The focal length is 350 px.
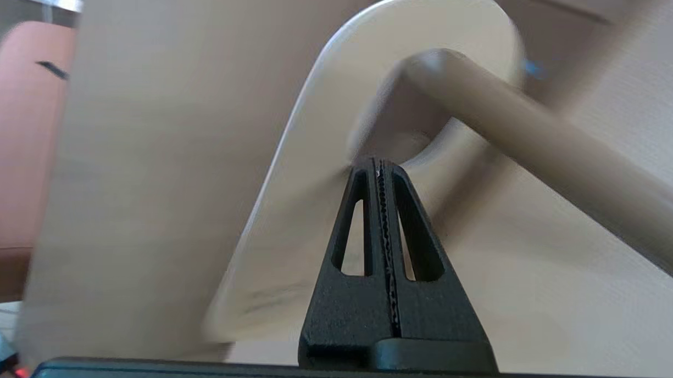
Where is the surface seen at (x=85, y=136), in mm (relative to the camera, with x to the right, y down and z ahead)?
(-359, -75, 508)

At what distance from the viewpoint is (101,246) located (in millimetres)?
635

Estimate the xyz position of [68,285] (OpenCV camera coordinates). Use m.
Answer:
(-0.484, 0.174, 0.642)

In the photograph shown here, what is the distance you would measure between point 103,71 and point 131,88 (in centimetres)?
3.8

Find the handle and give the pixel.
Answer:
[539, 148]

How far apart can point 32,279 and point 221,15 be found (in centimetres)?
53.8

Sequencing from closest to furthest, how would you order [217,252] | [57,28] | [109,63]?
[109,63] < [217,252] < [57,28]

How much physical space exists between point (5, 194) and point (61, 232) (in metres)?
0.13

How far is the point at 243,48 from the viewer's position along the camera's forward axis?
20.90 inches

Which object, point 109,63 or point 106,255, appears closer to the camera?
point 109,63

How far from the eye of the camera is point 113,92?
490 millimetres

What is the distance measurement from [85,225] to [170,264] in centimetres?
19.0

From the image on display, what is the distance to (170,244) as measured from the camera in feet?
2.32

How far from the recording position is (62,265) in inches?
24.11

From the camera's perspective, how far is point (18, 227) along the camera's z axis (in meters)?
0.58

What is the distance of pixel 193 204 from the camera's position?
26.60 inches

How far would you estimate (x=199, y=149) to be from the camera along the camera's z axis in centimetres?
60.8

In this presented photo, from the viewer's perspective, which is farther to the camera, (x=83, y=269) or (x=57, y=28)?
(x=57, y=28)
